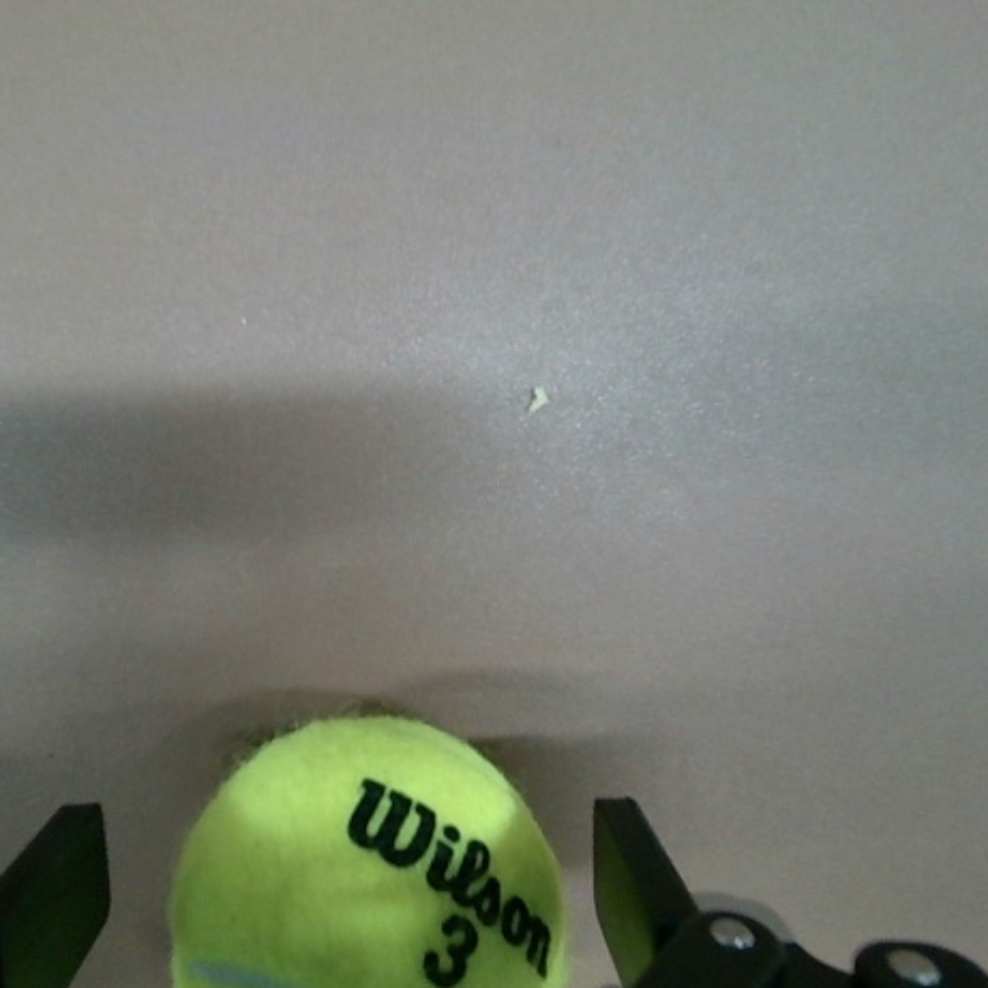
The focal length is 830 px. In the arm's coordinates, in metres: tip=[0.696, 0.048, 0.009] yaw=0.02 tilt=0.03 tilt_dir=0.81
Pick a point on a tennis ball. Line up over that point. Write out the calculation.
Tennis ball: pixel (369, 884)
Spot straight below the gripper: (351, 819)
Error right in the picture: about 0.004 m
Error up in the picture: about 0.010 m, ignoring height (the point only appears below the landing spot because of the viewpoint)
Picture right, in the arm's axes = (cos(yaw), sin(yaw)) = (cos(0.02), sin(0.02)) = (1.000, 0.020)
Picture up, in the arm's axes = (-sin(yaw), cos(yaw)) = (-0.020, 1.000)
Move = error right * picture right + error up * picture up = 0.004 * (1.000, 0.020) + 0.010 * (-0.020, 1.000) = (0.004, 0.010) m
New position = tip + move = (0.696, 0.048) + (0.004, 0.010) = (0.700, 0.058) m
Length of the move = sqrt(0.004^2 + 0.010^2) = 0.011 m
Lined up before the move (within 0.02 m)? 0.011 < 0.02, so yes
